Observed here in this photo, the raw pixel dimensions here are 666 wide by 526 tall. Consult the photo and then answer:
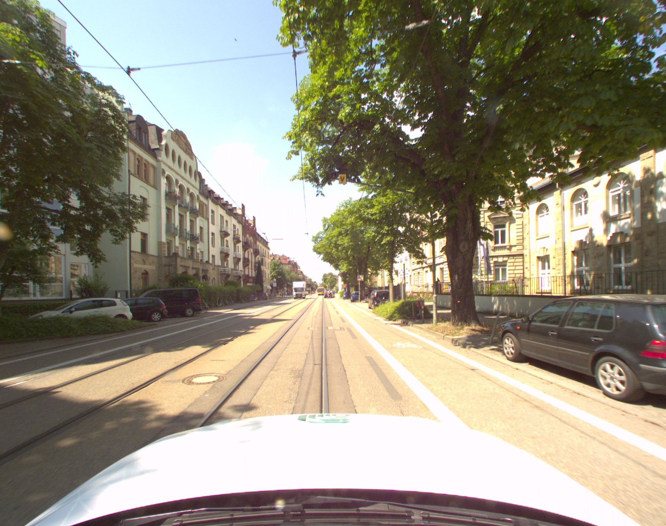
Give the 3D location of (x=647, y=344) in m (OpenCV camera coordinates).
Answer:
(4.05, 1.05, 4.33)

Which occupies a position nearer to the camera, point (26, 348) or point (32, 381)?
point (32, 381)

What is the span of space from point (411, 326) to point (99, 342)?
12.0m

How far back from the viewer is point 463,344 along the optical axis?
30.0 feet

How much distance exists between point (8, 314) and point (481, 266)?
26755 mm

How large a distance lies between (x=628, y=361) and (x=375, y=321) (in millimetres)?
12662

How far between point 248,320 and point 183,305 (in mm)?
6487

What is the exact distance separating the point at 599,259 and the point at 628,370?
1726 centimetres

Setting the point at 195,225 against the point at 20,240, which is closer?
the point at 20,240

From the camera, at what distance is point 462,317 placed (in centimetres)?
1131

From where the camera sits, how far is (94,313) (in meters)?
14.7

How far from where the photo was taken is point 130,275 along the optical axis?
2837cm

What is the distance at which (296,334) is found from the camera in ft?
37.9

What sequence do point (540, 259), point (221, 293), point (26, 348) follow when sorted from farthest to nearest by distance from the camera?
1. point (221, 293)
2. point (540, 259)
3. point (26, 348)

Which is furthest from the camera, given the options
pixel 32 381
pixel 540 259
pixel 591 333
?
pixel 540 259

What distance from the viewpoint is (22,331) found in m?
11.0

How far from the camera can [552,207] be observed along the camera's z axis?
22.0m

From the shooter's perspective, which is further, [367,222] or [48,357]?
[367,222]

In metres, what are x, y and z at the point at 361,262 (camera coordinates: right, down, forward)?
(3.46, -0.01, 41.41)

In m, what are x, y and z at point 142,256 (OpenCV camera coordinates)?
(-18.24, -0.57, 30.35)

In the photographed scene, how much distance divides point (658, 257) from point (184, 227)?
40.9 meters

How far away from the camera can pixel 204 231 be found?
155ft

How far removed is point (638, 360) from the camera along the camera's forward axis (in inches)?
172
